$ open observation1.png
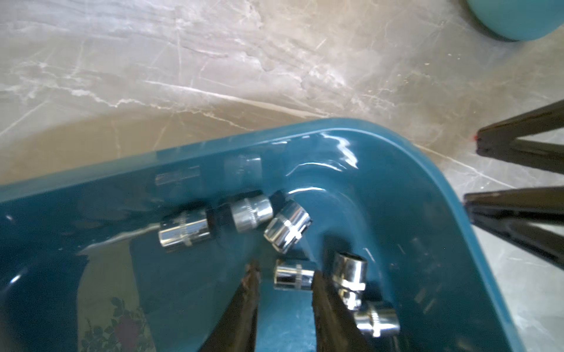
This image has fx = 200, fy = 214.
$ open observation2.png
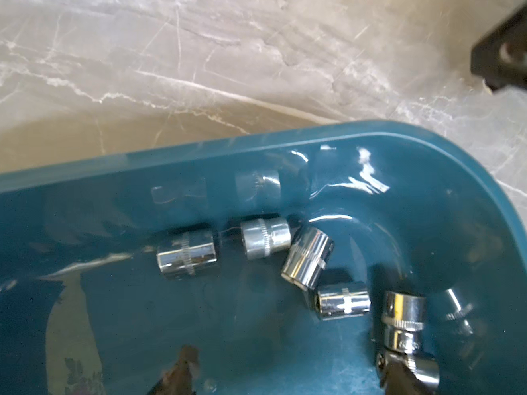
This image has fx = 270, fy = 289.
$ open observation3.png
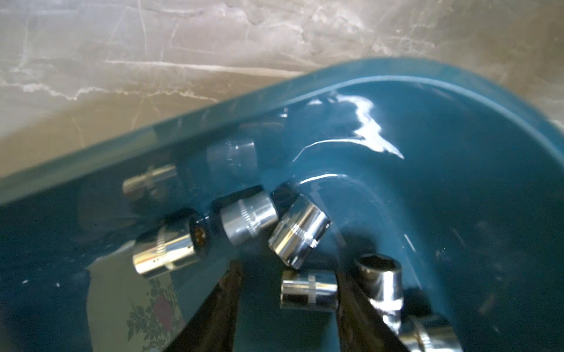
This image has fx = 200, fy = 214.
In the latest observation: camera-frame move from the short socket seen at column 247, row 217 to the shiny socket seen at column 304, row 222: 25 millimeters to the right, 3 millimeters down and 1 millimeter forward
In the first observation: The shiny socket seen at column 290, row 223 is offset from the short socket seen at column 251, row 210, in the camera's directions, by 23 millimeters to the right, 7 millimeters down and 1 millimeter forward.
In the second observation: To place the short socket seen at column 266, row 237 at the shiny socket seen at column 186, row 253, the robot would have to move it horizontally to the left in the image.
